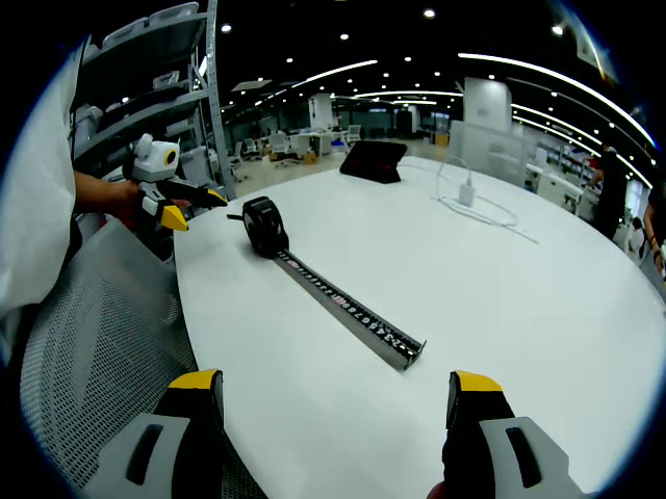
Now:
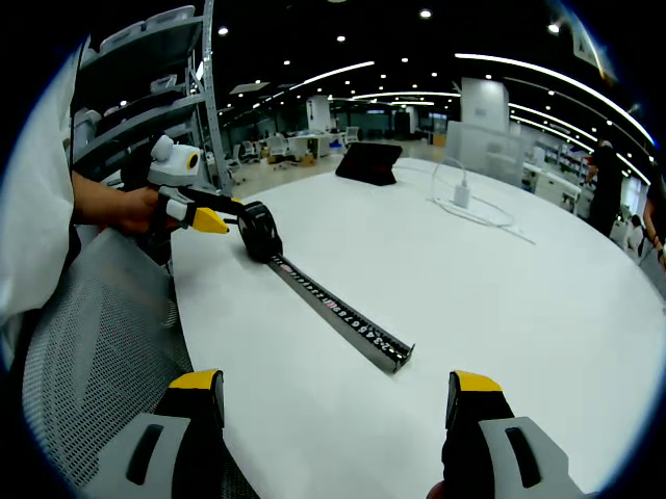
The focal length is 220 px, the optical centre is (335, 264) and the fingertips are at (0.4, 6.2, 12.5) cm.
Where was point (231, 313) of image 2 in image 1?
[234, 310]
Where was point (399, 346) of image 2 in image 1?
[410, 343]
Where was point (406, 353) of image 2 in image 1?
[417, 350]
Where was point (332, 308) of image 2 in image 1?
[341, 304]
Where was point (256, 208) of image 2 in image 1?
[262, 203]
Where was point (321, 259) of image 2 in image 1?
[327, 255]
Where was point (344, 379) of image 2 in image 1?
[349, 378]
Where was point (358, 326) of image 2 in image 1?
[368, 323]
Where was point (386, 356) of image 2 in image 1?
[397, 352]
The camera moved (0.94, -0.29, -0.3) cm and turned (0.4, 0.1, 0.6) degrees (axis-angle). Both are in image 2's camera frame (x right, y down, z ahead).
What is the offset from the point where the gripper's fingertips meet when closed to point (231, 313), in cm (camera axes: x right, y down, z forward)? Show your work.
Same point in image 1: (234, 310)
Lens distortion: small
Without the rotation = (234, 310) rotated by (-0.4, -0.1, -0.6) degrees = (234, 313)
Disparity in x = 234 - 231 = 3 px, too small to triangulate
Depth by eye ≈ 25.0 cm
Right of the camera ≈ -13.0 cm
Down from the camera ≈ 6.2 cm
From the fingertips = (right, down, depth) - fingertips = (-13.0, 6.2, 25.0) - (0.4, 6.2, 12.5) = (-13.4, 0.0, 12.5) cm
If I closed now, would that point be between the fingertips? no
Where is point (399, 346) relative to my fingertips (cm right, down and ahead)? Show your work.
Same point in image 1: (410, 343)
Lens distortion: too large to triangulate
Depth by eye ≈ 18.4 cm
Right of the camera ≈ 5.8 cm
Down from the camera ≈ 7.5 cm
From the fingertips = (right, down, depth) - fingertips = (5.8, 7.5, 18.4) - (0.4, 6.2, 12.5) = (5.4, 1.3, 5.9) cm
If I closed now, would that point be between the fingertips? no
